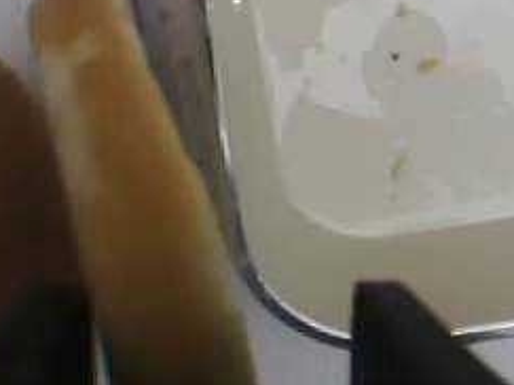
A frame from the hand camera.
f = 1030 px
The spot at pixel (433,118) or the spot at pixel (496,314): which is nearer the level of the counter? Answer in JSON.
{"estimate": "spot at pixel (433,118)"}
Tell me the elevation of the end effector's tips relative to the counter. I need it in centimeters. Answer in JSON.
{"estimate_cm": 8.2}
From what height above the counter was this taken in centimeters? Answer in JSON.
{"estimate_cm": 18.5}
